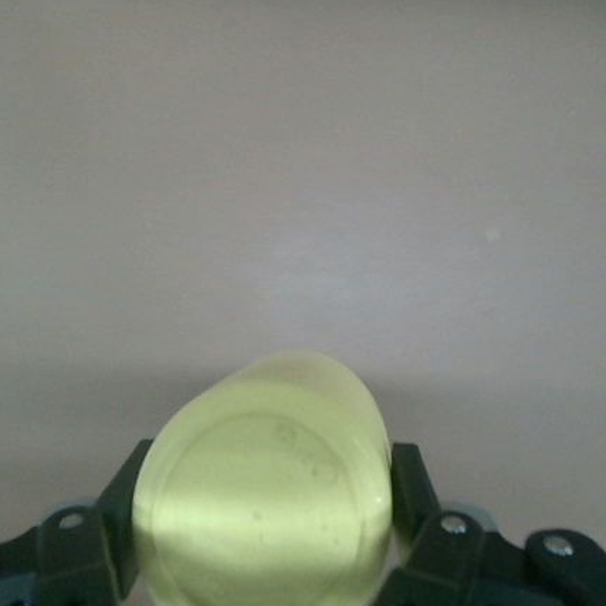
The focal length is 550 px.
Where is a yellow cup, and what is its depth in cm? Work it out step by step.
Position in the image: (263, 498)
Endpoints: (138, 478), (389, 478)
Apparent size = 389 - 138 = 251 px
Physical size: about 5.7 cm
Depth = focal length * physical size / apparent size = 550 * 5.7 / 251 = 12.5 cm
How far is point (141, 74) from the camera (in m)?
0.363
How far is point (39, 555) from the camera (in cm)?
10.4
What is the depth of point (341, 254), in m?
0.346
